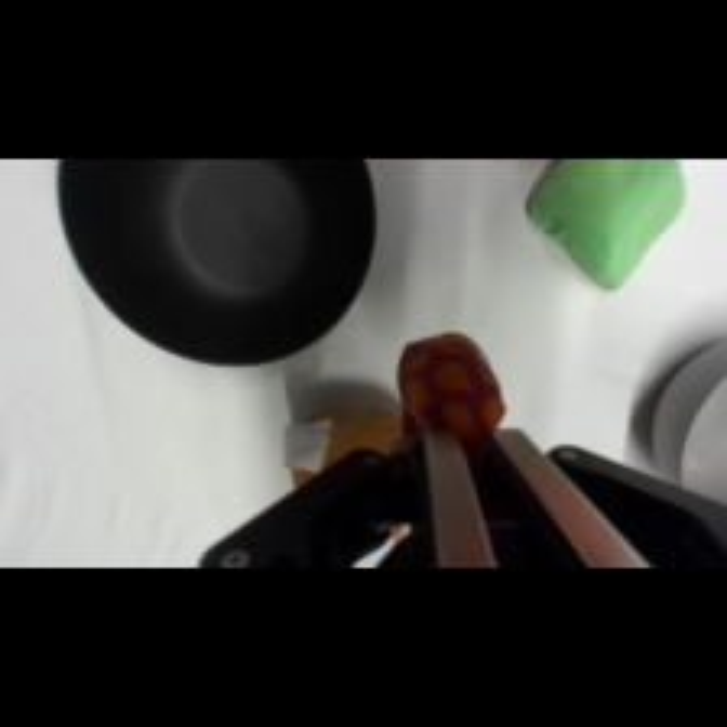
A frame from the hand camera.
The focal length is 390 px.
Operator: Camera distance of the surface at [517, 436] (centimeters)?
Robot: Around 11.3 centimeters.
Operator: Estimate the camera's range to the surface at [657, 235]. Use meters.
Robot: Around 0.293 meters.
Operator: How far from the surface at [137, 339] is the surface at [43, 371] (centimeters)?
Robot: Around 7.7 centimeters.
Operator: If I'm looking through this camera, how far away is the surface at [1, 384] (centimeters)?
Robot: Around 30.2 centimeters.
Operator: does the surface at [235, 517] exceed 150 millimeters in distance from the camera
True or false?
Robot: True.
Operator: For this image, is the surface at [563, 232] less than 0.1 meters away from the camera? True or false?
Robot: False.
